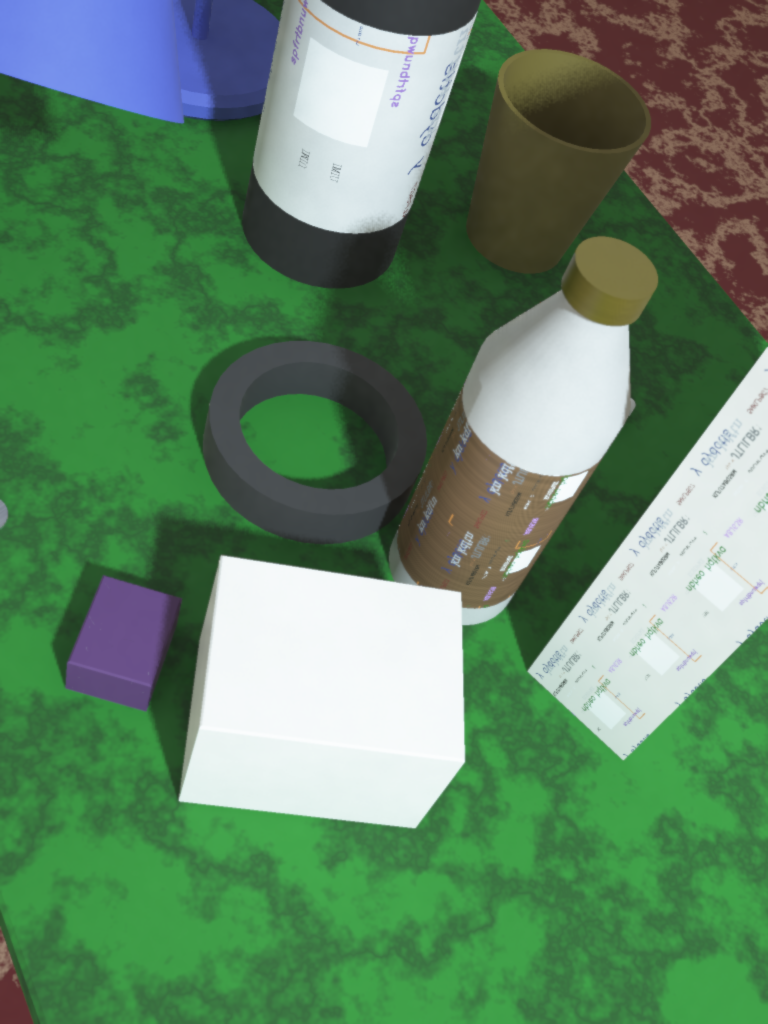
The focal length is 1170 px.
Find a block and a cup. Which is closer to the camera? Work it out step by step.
Block: at (123, 643), depth: about 45.8 cm
Cup: at (546, 171), depth: about 61.3 cm
Compare the depths: 45.8 < 61.3
Closer: block
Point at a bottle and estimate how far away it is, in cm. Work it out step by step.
Location: (526, 433)
Edge pixels: (465, 383), (596, 466)
Size in pixels = sqrt((596 - 465)^2 + (466 - 383)^2) = 155 px
Physical size: about 5.9 cm
Distance from the camera = focal length * physical size / size in pixels = 1170 * 5.9 / 155 = 44.5 cm
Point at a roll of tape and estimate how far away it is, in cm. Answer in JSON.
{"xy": [290, 499], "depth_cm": 51.7}
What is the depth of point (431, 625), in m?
0.444
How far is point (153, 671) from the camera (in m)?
0.454
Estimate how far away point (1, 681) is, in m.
0.461
